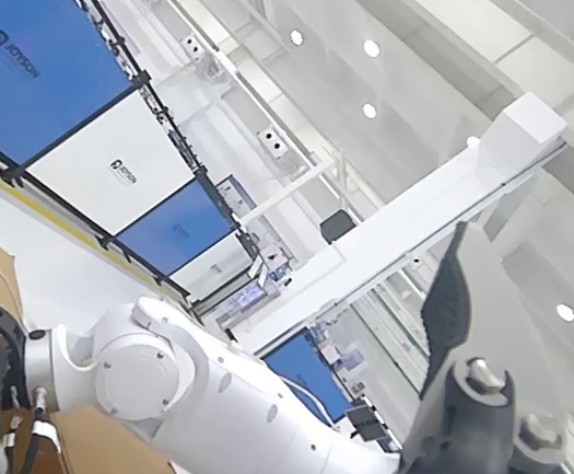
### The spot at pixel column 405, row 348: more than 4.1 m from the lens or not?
Yep

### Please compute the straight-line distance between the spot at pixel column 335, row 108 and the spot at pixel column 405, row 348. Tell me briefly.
It's about 5.02 m.

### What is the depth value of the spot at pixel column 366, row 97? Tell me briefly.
Looks like 11.18 m.

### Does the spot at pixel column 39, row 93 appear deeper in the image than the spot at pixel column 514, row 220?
Nope

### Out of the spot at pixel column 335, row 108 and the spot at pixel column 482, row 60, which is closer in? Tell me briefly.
Should be the spot at pixel column 482, row 60.

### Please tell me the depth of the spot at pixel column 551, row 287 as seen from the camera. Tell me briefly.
10.90 m or so.

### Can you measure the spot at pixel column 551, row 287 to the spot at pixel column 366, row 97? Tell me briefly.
It's about 5.11 m.

